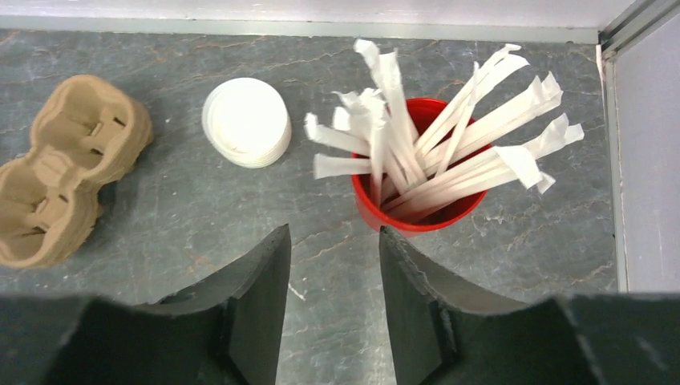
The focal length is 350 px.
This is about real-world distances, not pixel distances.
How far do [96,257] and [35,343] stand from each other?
479 millimetres

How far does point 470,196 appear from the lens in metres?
0.269

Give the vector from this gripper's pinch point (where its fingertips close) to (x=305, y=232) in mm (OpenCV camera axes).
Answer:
(-37, 29, 261)

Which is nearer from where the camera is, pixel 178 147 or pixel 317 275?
pixel 317 275

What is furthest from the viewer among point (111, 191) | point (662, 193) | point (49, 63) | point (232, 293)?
point (49, 63)

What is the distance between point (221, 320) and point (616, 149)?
1.649 ft

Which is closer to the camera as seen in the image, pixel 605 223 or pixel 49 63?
pixel 605 223

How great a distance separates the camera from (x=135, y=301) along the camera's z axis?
41.0 centimetres

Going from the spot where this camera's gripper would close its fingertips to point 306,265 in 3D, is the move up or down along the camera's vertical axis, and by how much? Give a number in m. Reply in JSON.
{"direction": "down", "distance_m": 0.067}

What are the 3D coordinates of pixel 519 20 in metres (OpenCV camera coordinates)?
(0.228, -0.218, 0.433)

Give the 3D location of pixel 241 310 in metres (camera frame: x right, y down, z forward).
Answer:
(-0.021, 0.025, 0.075)

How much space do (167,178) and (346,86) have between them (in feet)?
0.829

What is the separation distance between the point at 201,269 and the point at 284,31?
1.053ft

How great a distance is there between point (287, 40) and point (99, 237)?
34.3cm

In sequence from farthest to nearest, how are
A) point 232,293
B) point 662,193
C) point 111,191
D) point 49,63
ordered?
point 49,63, point 111,191, point 662,193, point 232,293

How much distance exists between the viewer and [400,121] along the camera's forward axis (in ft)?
0.825

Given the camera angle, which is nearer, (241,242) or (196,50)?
(241,242)

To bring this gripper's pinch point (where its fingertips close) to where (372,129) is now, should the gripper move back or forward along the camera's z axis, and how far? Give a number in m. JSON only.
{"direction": "forward", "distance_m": 0.073}

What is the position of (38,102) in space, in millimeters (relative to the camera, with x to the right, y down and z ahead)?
(-401, -123, 461)

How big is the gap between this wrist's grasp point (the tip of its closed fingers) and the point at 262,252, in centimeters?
4.5

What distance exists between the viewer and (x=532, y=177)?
0.202 meters

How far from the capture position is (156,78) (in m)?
0.456

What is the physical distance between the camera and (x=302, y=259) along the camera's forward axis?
0.406 meters

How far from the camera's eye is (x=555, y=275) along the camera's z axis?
387 mm

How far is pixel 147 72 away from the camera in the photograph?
0.458 metres

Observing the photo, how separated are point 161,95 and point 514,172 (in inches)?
17.01

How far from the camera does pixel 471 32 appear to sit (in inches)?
17.37
